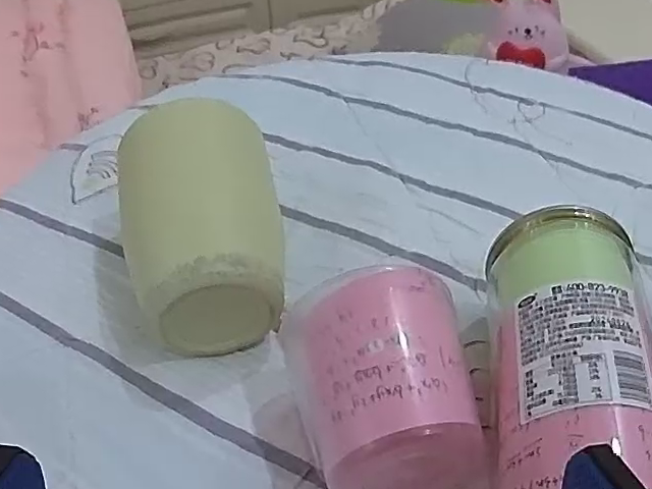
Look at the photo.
To grasp the pale green cup at 202,227, what opening width is needed? (Unit: millimetres) No need to be exact. Write numbers in words.
Answer: Seventy millimetres.
Now find how far the pale green cup at 202,227 is from the pink cup at 372,346. (Unit: millimetres) No need to be exact. Write numbers in words.
Answer: Eighty-nine millimetres.
